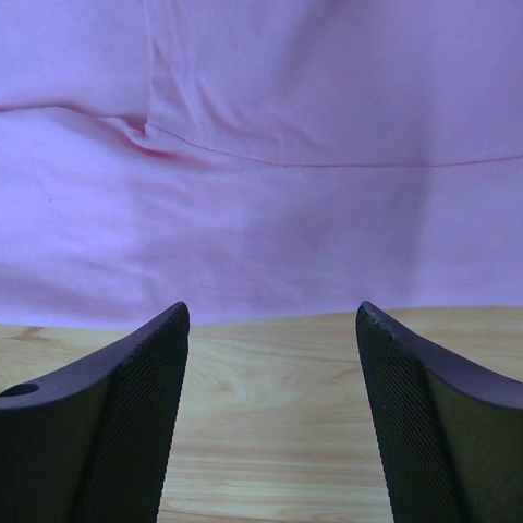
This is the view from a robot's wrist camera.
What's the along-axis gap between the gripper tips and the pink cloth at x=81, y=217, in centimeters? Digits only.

5.9

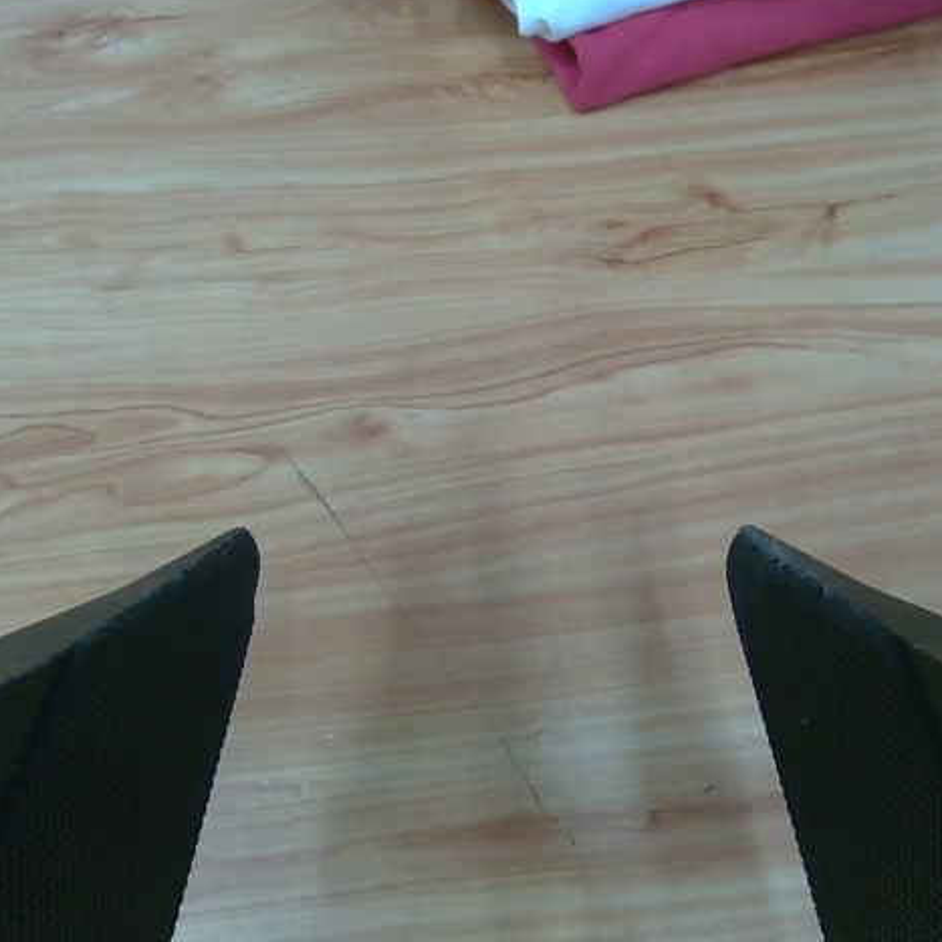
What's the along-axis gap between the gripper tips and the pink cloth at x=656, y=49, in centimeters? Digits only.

19.9

